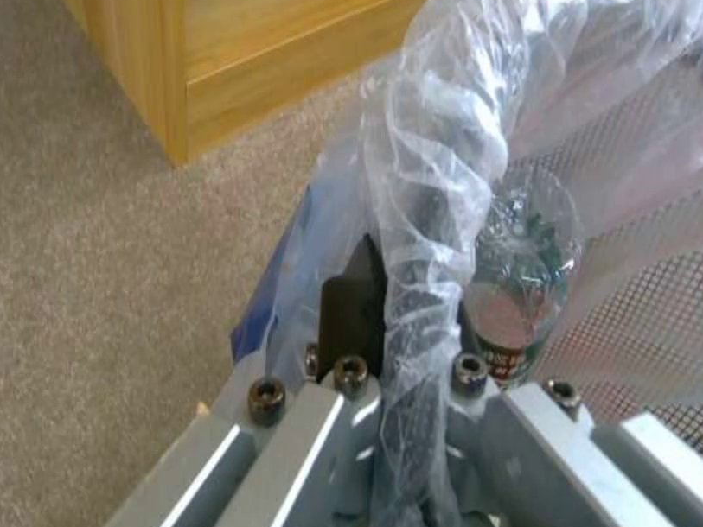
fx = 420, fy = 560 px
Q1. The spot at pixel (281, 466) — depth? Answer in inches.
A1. 2.9

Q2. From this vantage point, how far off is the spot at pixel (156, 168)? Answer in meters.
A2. 0.511

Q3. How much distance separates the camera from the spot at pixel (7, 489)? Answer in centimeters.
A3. 33.2

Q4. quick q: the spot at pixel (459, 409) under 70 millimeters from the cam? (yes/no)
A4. No

